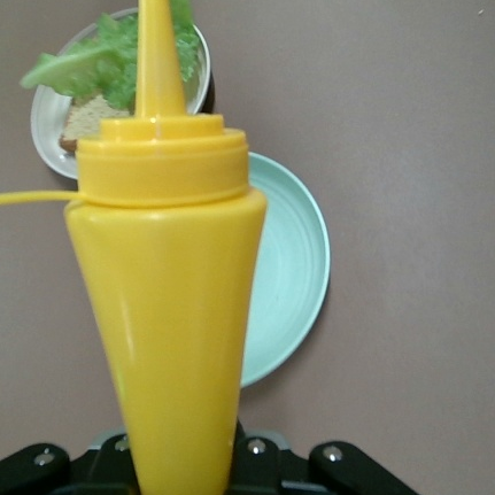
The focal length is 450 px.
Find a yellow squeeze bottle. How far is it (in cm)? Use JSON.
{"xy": [165, 224], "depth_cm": 8.5}
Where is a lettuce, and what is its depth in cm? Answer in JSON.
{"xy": [99, 63], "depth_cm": 43.0}
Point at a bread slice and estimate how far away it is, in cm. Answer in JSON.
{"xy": [86, 111], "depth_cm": 44.1}
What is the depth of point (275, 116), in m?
0.397
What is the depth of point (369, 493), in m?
0.097
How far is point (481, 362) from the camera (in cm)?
29.1
